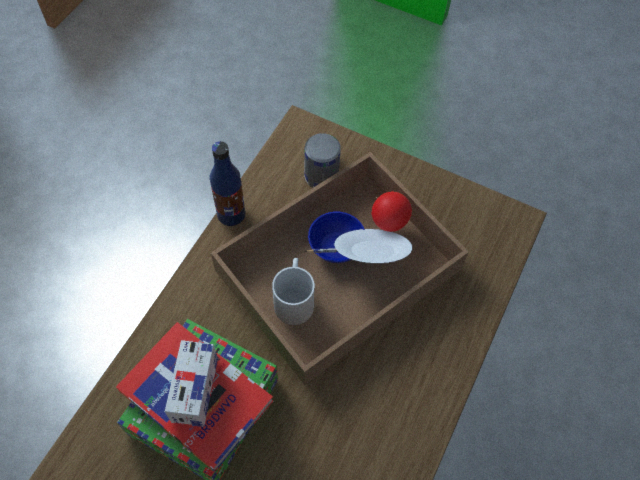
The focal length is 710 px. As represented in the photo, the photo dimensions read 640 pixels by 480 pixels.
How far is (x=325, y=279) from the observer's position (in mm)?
1421

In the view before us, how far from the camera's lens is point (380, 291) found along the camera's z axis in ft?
4.628

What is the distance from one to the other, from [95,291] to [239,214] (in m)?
1.053

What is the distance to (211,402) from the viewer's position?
118.8 centimetres

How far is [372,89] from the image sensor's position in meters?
2.762

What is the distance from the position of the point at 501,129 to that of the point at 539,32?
55.5 centimetres

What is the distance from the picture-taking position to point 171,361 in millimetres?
1222

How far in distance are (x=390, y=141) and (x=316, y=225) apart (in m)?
1.268

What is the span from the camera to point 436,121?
8.827ft

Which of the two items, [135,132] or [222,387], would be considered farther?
[135,132]

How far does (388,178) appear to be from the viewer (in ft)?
4.818

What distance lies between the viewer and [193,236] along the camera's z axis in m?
2.424

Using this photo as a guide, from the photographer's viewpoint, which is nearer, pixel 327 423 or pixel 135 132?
pixel 327 423

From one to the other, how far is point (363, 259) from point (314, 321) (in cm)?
16.3

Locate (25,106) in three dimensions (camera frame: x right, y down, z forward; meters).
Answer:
(-1.117, -0.506, 2.686)

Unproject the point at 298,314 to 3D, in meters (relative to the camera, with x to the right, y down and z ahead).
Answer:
(-0.040, 0.140, 1.330)

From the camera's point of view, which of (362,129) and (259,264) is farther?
(362,129)

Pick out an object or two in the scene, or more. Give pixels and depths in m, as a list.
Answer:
- plate [373,246]: 1.388 m
- can [321,158]: 1.436 m
